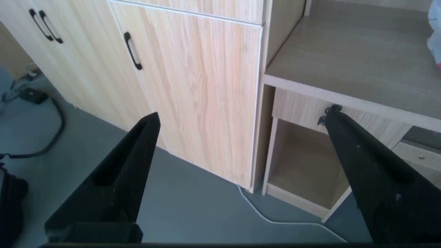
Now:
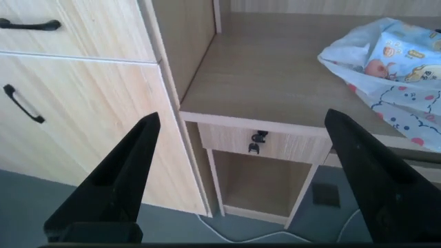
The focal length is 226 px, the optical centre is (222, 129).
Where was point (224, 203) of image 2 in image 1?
[268, 181]
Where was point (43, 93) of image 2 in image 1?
[151, 42]
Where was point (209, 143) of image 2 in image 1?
[279, 112]
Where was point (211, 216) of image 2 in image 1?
[251, 192]
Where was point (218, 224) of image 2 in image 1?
[257, 201]
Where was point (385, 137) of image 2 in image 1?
out of view
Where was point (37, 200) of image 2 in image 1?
[107, 142]
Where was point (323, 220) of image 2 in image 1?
[364, 224]
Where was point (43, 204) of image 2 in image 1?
[111, 147]
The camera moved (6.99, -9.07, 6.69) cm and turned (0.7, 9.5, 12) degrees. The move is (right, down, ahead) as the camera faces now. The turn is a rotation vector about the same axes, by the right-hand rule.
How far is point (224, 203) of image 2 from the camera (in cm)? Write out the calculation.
Same point in image 1: (268, 181)
Lens distortion: small
Without the rotation = (268, 181) rotated by (-0.7, -9.5, -12) degrees = (240, 176)
Shift in y = 176 - 203 = -27 px
Pixels from centre = 176 - 129 = 47 px
Depth = (focal length × move down - pixels from centre × move ahead) / shift = (226 × (-9.07) - 47 × 6.69) / (-27) = (-2049.82 - 314.43) / (-27) = -2364.25 / (-27) = 87.6 cm
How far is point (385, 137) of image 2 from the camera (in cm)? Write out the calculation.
Same point in image 1: out of view, so can't triangulate
Depth ≈ 39.2 cm
